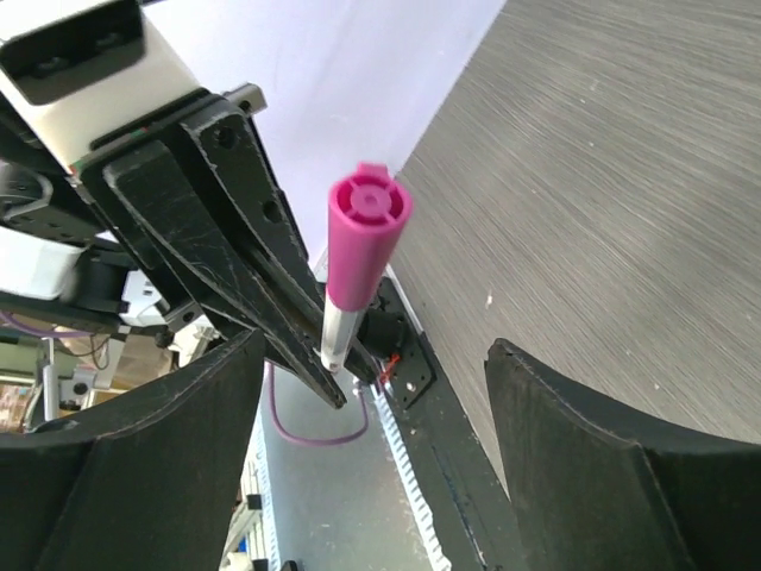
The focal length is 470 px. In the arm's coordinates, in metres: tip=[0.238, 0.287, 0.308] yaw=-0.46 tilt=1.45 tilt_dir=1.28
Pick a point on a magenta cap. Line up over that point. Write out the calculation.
Magenta cap: pixel (371, 207)
Going straight down, the gripper lands at: (733, 438)
Error right in the picture ≈ 0.070 m, ignoring height (the point only appears left of the landing spot because of the viewpoint)
Error up in the picture ≈ -0.012 m, ignoring height (the point only appears above the landing spot because of the viewpoint)
Picture right, in the arm's axes = (cos(yaw), sin(yaw)) = (cos(-0.46), sin(-0.46)) = (0.896, -0.444)
Picture up, in the arm's axes = (-sin(yaw), cos(yaw)) = (0.444, 0.896)
Move = error right × picture right + error up × picture up = 0.070 × (0.896, -0.444) + (-0.012) × (0.444, 0.896) = (0.057, -0.042) m
New position = tip + move = (0.238, 0.287) + (0.057, -0.042) = (0.295, 0.245) m
Distance to move = √(0.057² + (-0.042)²) = 0.071 m
Already lined up (within 0.02 m)? 0.071 ≥ 0.02, so no
